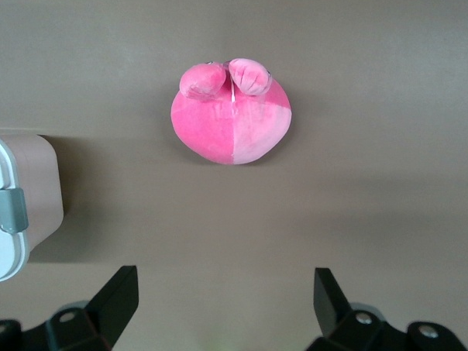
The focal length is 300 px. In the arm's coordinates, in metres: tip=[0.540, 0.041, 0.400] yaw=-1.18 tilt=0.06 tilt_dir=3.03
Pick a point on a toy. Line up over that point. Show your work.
Toy: pixel (232, 114)
Spot straight below the gripper: (247, 161)
Error right in the picture: about -0.016 m
Error up in the picture: about 0.088 m
Picture right, in the arm's axes = (cos(yaw), sin(yaw)) = (cos(-1.18), sin(-1.18)) = (0.381, -0.925)
Picture up, in the arm's axes = (-sin(yaw), cos(yaw)) = (0.925, 0.381)
Move = error right * picture right + error up * picture up = -0.016 * (0.381, -0.925) + 0.088 * (0.925, 0.381) = (0.075, 0.048) m
Goal = tip + move = (0.540, 0.041) + (0.075, 0.048) = (0.615, 0.089) m
Length of the move = sqrt(0.075^2 + 0.048^2) = 0.089 m
Lined up already (within 0.02 m)? 0.089 >= 0.02, so no
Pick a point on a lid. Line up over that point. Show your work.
Lid: pixel (13, 222)
Spot straight below the gripper: (247, 161)
Error right in the picture: about -0.332 m
Error up in the picture: about -0.062 m
Picture right, in the arm's axes = (cos(yaw), sin(yaw)) = (cos(-1.18), sin(-1.18)) = (0.381, -0.925)
Picture up, in the arm's axes = (-sin(yaw), cos(yaw)) = (0.925, 0.381)
Move = error right * picture right + error up * picture up = -0.332 * (0.381, -0.925) + (-0.062) * (0.925, 0.381) = (-0.184, 0.283) m
Goal = tip + move = (0.540, 0.041) + (-0.184, 0.283) = (0.356, 0.324) m
Length of the move = sqrt((-0.184)^2 + 0.283^2) = 0.338 m
Lined up already (within 0.02 m)? 0.338 >= 0.02, so no
